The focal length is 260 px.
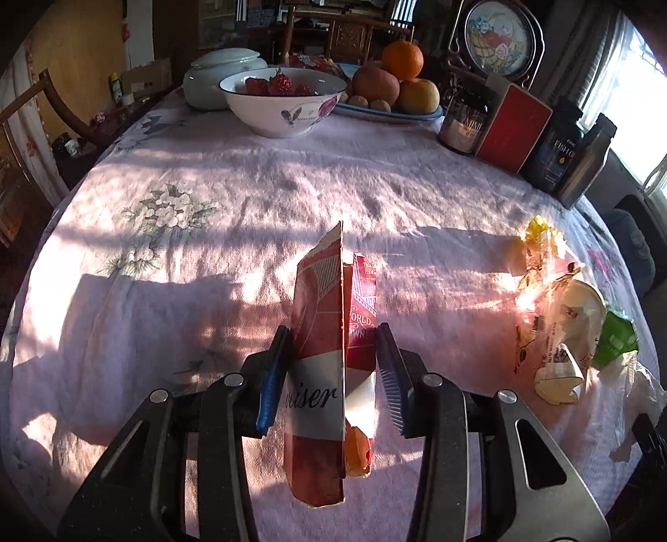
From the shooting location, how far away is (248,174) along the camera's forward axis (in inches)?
8.58

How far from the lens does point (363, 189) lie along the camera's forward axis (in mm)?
231

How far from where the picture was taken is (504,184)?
30.2 centimetres

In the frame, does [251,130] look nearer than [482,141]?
Yes

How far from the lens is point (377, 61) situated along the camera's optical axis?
32.9 cm

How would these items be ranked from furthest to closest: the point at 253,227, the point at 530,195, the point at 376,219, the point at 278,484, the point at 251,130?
the point at 530,195, the point at 251,130, the point at 376,219, the point at 253,227, the point at 278,484

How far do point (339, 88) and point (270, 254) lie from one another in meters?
0.234

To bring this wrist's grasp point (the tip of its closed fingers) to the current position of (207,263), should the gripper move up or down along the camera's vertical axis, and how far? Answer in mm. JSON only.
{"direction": "up", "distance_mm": 37}

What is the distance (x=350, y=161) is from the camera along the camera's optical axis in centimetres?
25.5

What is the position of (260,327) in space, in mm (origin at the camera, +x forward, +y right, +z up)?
(142, -43, -35)

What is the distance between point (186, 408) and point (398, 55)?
0.475 m

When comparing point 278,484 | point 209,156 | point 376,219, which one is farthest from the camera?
point 209,156

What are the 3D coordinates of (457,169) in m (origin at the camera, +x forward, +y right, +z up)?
(0.290, 0.161, 0.127)

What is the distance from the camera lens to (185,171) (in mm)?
213

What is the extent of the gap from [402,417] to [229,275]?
0.133 m

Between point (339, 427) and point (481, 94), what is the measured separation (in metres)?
0.420

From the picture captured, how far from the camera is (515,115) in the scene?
261 mm

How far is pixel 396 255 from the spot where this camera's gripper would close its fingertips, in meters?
0.088

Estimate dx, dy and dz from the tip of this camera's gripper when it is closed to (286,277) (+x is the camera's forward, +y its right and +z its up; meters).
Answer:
(0.032, -0.030, 0.028)

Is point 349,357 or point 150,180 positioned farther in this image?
point 150,180

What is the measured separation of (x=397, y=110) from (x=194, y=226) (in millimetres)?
375

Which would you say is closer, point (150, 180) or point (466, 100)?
point (150, 180)

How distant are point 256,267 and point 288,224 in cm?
4.4

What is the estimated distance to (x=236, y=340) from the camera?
13.5 centimetres

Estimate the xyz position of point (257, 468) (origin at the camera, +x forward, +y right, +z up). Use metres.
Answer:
(0.096, -0.039, -0.102)

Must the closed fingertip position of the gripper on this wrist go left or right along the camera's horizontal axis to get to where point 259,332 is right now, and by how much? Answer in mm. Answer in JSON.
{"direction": "left", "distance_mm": 43}

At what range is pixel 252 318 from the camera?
5.67 inches
